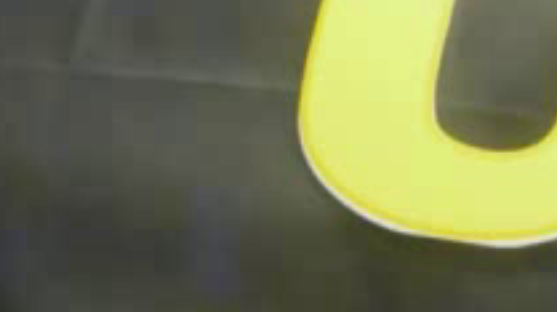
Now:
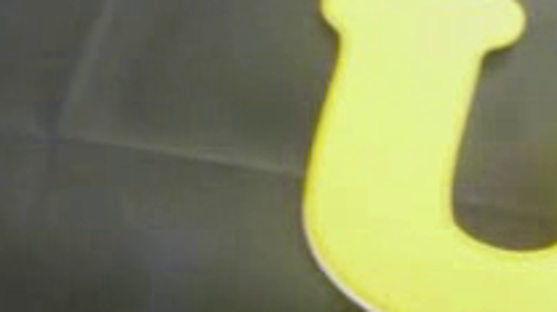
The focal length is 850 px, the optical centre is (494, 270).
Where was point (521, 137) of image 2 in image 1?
[501, 44]
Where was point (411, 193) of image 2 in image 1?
[398, 101]
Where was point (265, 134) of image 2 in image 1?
[263, 57]
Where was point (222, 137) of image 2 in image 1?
[223, 62]
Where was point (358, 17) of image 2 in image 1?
out of view
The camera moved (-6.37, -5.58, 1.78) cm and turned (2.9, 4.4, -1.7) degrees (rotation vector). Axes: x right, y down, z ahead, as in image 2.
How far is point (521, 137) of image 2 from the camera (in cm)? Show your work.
In image 1: (501, 44)
Lens distortion: too large to triangulate
Estimated depth ≈ 70.8 cm
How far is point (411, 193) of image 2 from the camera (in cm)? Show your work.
In image 1: (398, 101)
Lens distortion: too large to triangulate
Estimated depth ≈ 69.1 cm
